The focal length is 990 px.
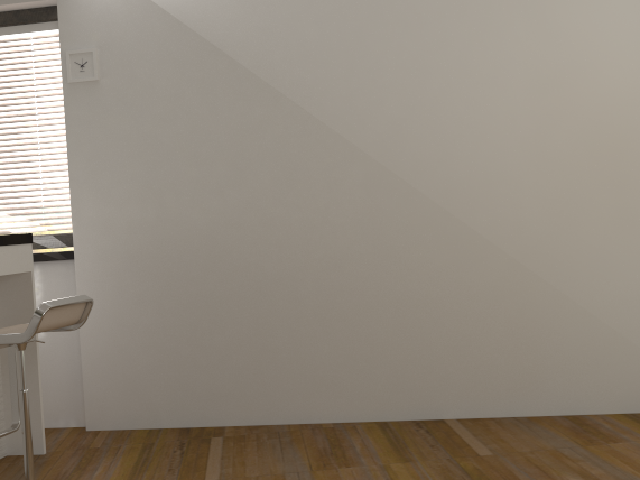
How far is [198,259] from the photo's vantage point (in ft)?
18.0

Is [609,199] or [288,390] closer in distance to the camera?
[609,199]

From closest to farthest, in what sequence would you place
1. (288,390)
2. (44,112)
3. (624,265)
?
(624,265)
(288,390)
(44,112)

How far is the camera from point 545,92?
202 inches

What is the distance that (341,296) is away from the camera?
5357 mm

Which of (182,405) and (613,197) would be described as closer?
(613,197)

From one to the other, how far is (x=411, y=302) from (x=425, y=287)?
0.35ft

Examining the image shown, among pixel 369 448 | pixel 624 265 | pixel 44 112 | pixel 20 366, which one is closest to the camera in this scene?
pixel 20 366

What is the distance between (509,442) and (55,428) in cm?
266

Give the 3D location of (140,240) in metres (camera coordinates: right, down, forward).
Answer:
(-1.00, 0.00, 5.56)

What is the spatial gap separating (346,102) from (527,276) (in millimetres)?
1323

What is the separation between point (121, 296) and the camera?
5.59 metres

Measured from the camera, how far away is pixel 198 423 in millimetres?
5529

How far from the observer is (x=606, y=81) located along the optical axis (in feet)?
16.6

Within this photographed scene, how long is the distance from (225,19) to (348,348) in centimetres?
191

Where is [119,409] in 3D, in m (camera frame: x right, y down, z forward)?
(-1.13, 0.95, 5.61)

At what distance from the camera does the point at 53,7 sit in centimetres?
589

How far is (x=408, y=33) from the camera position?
5.24 metres

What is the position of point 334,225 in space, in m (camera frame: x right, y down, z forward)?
(0.08, -0.08, 5.35)

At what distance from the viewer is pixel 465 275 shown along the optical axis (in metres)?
5.23

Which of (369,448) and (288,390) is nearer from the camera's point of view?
(369,448)

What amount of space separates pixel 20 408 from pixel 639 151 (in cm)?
322

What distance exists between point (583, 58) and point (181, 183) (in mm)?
2251
